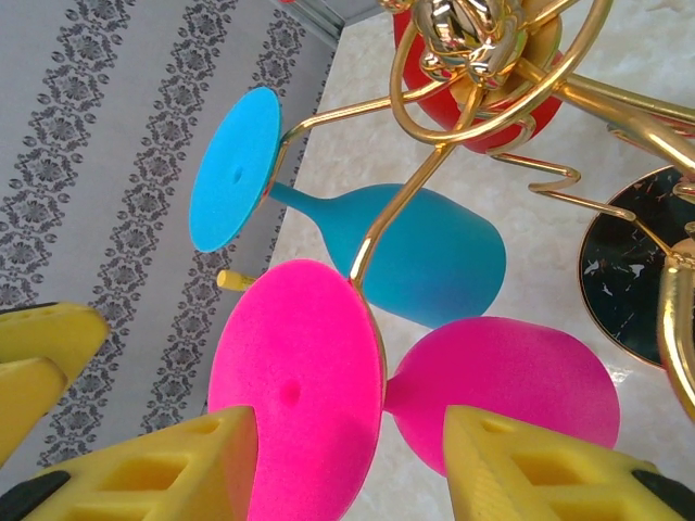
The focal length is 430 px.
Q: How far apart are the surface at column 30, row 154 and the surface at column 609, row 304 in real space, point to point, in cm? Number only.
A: 69.7
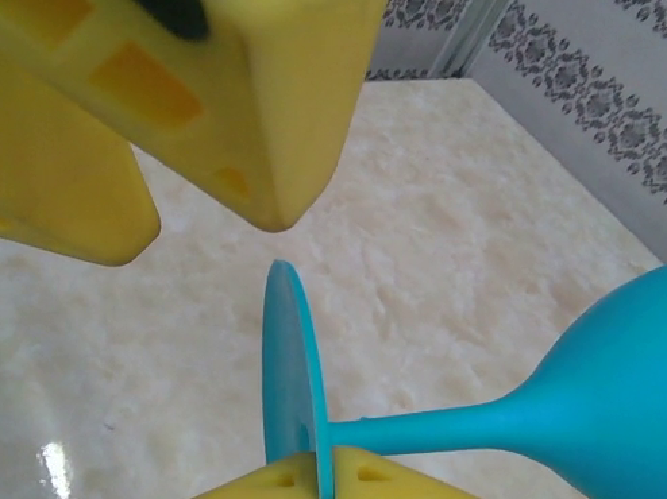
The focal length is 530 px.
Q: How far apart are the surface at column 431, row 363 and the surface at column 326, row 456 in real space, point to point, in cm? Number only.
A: 34.4
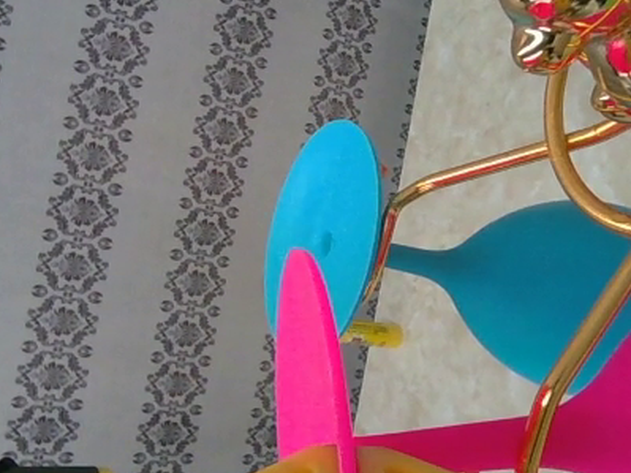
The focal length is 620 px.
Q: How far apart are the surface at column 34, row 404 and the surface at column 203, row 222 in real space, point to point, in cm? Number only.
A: 26.6
